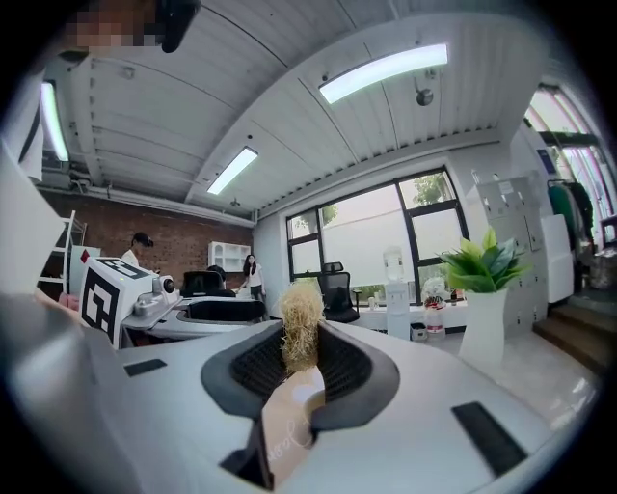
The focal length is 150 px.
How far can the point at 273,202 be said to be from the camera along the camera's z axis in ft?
11.358

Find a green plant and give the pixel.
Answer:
(485, 267)

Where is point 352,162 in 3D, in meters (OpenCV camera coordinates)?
(0.837, -1.531, 2.275)

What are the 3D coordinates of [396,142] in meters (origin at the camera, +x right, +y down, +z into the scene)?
(1.441, -1.682, 1.754)

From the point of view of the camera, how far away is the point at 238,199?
3.097 metres

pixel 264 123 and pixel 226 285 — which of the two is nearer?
pixel 264 123

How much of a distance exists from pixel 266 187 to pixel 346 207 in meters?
1.703

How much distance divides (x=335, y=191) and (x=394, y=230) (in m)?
1.305

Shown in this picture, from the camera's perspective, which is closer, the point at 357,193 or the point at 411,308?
the point at 411,308

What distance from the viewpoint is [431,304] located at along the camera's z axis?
5.244 ft

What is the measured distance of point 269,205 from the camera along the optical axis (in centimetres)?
357.8

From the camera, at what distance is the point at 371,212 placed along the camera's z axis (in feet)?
8.394

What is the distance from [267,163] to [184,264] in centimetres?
259.8

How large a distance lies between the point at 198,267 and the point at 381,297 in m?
3.745

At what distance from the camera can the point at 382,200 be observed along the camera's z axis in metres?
2.442

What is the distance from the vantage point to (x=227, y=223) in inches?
136.75

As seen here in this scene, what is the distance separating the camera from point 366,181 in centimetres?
239.2

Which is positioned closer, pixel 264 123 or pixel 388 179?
pixel 264 123
